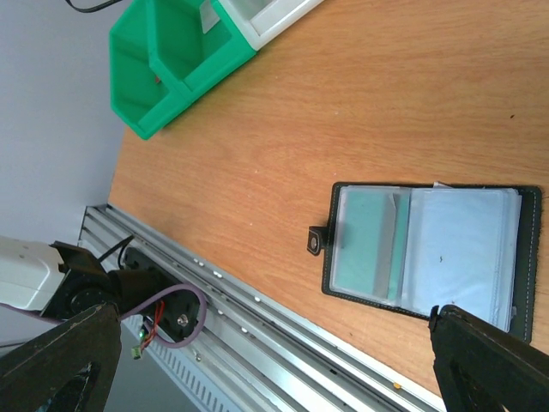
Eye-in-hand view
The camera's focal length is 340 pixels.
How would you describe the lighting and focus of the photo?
Evenly lit and fairly sharp
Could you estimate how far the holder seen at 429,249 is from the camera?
Roughly 25.0 cm.
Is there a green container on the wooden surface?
Yes, a green container is on the wooden surface.
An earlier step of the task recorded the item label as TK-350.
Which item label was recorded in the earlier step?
TK-350
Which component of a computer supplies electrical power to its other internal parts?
The power supply unit
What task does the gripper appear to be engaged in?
Approaching an open wallet-like holder
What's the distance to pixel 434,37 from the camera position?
27.6 cm from the camera.
